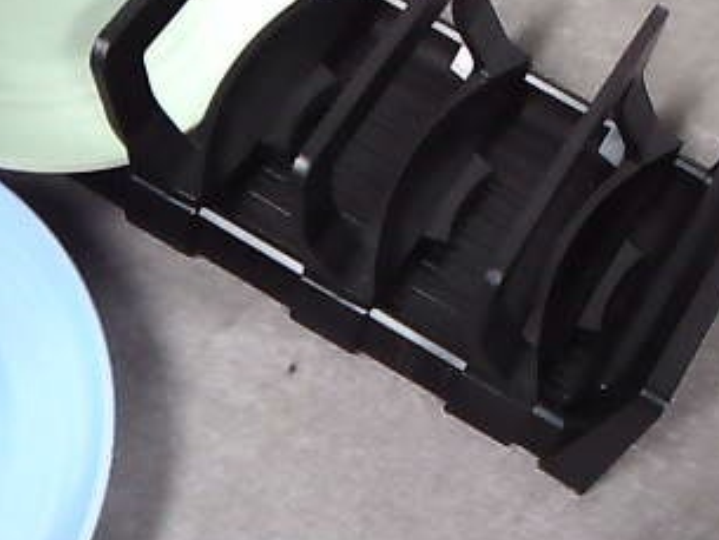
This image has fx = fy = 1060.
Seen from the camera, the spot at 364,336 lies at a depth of 0.326 metres.
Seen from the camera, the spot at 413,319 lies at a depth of 0.323 metres.
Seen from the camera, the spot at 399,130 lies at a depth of 0.354 metres.
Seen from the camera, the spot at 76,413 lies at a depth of 0.295 metres.
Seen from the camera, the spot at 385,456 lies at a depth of 0.319 metres.
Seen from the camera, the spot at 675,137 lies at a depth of 0.343 metres.
